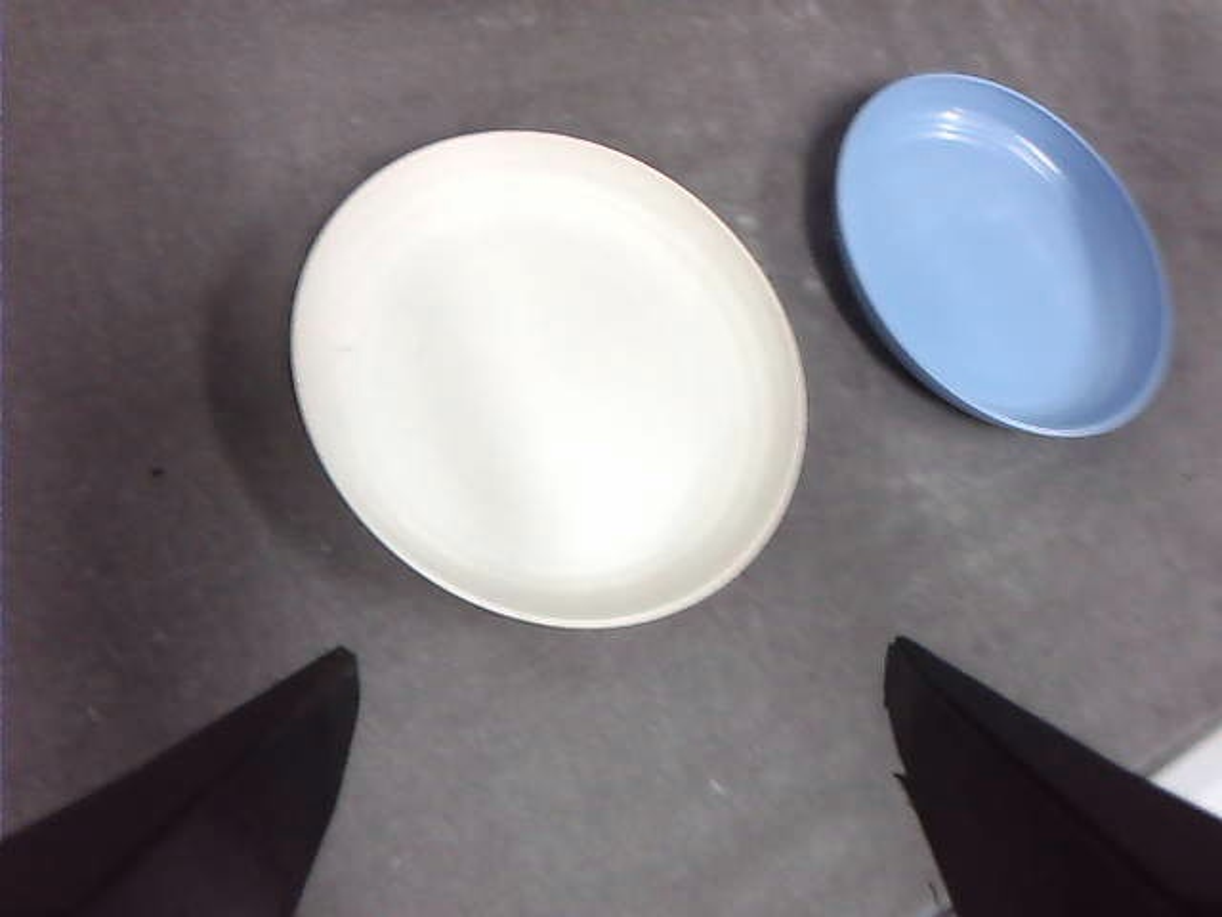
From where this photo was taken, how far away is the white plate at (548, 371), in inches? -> 13.9
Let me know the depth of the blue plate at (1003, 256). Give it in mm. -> 462
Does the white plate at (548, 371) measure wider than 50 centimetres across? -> no
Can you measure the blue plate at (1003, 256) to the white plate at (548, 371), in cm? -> 26.6
